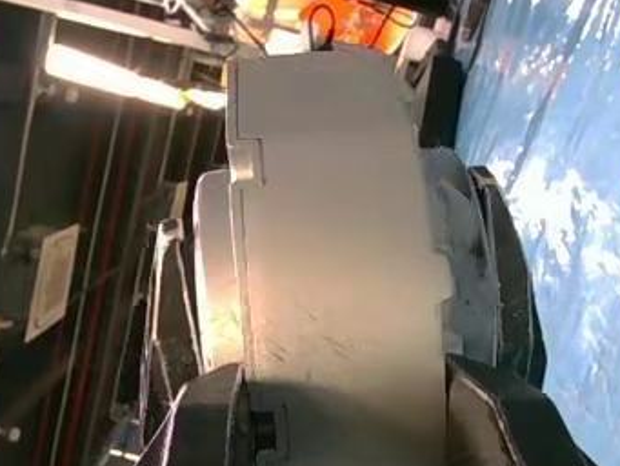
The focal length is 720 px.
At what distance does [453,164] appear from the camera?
0.12m

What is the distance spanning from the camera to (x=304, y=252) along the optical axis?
91 mm

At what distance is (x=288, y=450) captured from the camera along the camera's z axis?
0.294 feet

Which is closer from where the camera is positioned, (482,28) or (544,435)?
(544,435)

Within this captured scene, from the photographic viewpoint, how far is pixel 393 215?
0.09 metres

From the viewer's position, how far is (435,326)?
89 millimetres

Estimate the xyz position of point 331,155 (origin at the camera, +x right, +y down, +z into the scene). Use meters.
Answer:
(0.003, -0.010, 0.097)

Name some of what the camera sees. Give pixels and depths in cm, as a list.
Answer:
- housing [339,343]: 8.8 cm

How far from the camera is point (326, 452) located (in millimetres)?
90

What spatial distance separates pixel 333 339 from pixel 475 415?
19 mm

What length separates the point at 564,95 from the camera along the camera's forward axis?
1.793 ft

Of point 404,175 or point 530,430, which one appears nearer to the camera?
point 530,430

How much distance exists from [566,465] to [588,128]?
0.45 meters

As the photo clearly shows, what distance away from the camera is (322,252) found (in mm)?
91

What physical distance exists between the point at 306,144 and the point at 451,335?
0.03 metres

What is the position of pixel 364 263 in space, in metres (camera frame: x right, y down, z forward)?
(0.007, 0.004, 0.090)

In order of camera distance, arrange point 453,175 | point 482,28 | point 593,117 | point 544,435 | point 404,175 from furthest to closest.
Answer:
point 482,28, point 593,117, point 453,175, point 404,175, point 544,435
